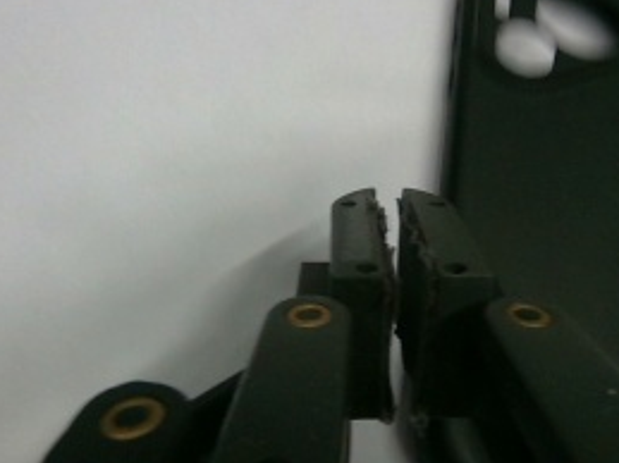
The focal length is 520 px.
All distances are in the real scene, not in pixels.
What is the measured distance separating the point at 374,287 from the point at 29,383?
0.080m

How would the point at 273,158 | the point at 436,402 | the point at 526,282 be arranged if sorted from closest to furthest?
the point at 436,402 → the point at 526,282 → the point at 273,158

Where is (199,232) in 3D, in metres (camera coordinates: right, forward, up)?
(-0.027, 0.128, 0.000)

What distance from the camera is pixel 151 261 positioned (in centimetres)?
12.4

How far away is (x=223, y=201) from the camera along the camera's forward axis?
132 mm

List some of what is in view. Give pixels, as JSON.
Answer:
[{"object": "case", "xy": [598, 182]}]

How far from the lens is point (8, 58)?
14.5 cm

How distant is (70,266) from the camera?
0.401 feet

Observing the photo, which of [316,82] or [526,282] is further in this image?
[316,82]

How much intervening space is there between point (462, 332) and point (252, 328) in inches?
2.02

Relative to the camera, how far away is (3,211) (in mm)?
127

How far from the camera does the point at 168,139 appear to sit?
0.139 m

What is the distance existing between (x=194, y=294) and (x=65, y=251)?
0.032m

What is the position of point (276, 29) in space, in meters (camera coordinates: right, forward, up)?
(-0.010, 0.156, 0.061)

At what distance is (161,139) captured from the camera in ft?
0.454

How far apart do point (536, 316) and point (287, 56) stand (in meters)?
0.111

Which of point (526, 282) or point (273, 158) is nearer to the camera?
point (526, 282)

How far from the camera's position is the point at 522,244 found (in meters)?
0.120
